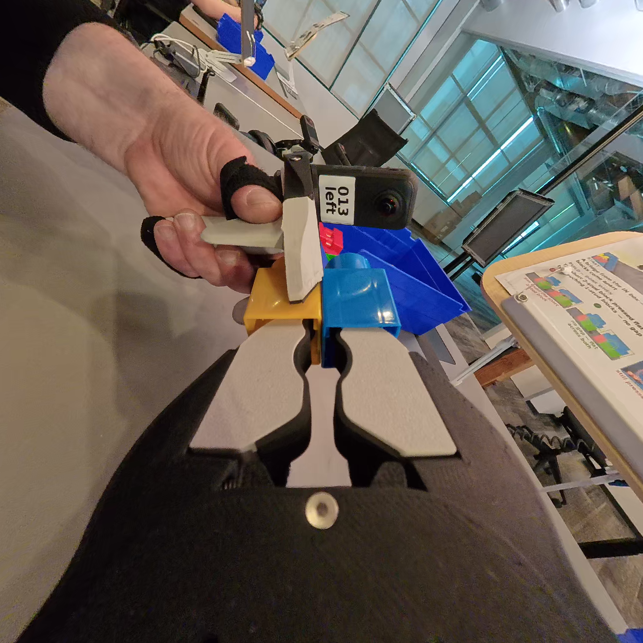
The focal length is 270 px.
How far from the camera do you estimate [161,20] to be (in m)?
1.483

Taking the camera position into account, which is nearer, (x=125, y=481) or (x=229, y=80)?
(x=125, y=481)

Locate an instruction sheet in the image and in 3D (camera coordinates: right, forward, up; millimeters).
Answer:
(574, 312), at (271, 289, 9)

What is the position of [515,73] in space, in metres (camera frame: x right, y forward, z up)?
(3.050, 4.233, 3.891)

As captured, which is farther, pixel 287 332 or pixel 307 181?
pixel 307 181

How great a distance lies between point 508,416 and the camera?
2.705 m

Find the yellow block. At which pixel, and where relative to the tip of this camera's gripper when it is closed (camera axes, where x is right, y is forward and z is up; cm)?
(271,305), offset (-2.1, -3.3, -0.1)

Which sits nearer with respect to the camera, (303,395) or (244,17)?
(303,395)

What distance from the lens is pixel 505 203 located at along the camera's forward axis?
1.222m

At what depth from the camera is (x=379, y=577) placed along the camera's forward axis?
4.3cm

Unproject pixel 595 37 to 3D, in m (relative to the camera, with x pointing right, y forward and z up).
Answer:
(2.536, 2.493, 2.626)

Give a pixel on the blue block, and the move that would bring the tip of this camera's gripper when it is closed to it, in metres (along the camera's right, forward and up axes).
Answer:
(358, 299), offset (0.015, -0.029, 0.002)

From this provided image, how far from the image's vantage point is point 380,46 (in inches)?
158.85

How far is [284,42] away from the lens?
3.827m

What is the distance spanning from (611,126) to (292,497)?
403.2 centimetres

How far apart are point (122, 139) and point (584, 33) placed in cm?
443.4

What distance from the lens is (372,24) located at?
383.7cm

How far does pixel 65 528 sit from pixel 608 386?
377 mm

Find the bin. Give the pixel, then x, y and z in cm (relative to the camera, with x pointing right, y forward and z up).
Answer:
(417, 285), at (13.5, 37.9, 5.1)

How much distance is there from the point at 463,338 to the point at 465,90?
4.192 m

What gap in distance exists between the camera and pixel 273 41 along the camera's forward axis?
12.180 feet
